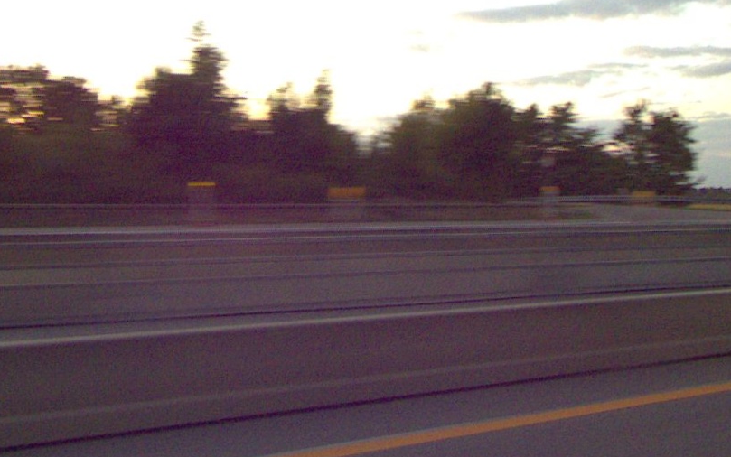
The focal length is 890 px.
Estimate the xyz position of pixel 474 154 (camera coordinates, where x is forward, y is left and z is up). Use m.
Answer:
(50.79, -5.99, 4.01)

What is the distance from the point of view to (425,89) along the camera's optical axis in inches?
2292

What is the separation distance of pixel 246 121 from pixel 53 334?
1451 inches

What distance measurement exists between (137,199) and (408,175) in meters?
16.5

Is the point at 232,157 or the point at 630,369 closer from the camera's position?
the point at 630,369

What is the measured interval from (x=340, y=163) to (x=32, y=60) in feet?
82.3

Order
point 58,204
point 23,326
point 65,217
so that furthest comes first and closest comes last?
point 65,217 > point 58,204 > point 23,326

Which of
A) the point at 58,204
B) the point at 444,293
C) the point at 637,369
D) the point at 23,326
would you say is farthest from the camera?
the point at 58,204

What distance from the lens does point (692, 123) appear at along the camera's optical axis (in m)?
67.4

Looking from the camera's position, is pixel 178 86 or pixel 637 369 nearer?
pixel 637 369

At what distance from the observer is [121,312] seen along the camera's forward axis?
9.24 m

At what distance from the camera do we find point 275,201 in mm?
38319

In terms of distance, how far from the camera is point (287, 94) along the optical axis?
153 ft

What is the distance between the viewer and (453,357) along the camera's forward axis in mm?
6467

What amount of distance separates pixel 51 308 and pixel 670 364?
583 cm

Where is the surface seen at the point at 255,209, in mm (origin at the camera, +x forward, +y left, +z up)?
(33931, 4294, 734)

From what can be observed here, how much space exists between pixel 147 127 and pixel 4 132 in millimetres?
6457

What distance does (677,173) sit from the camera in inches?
2645

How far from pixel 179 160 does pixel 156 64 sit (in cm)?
451

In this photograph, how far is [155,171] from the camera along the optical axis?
35790mm

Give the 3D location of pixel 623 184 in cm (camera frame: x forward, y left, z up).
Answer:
(6833, -1885, 320)

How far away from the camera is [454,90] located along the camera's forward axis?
5798cm

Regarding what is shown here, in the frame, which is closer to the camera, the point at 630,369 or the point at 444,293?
the point at 630,369
